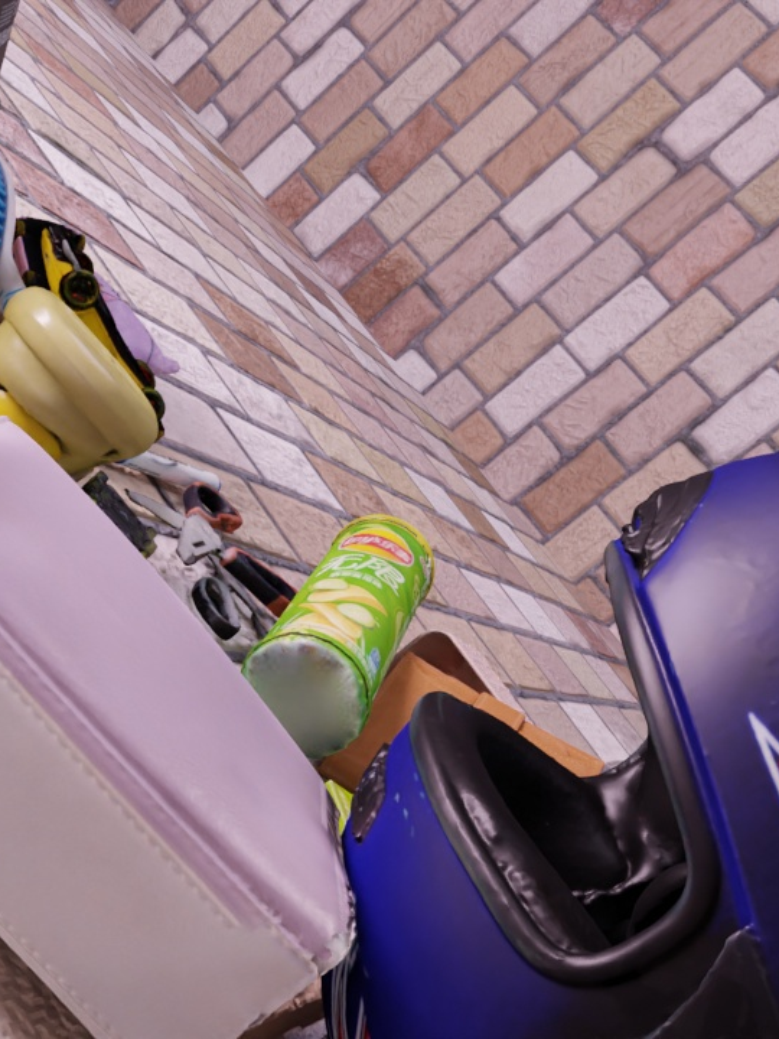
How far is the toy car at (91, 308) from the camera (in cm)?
84.1
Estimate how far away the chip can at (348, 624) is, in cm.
77.3
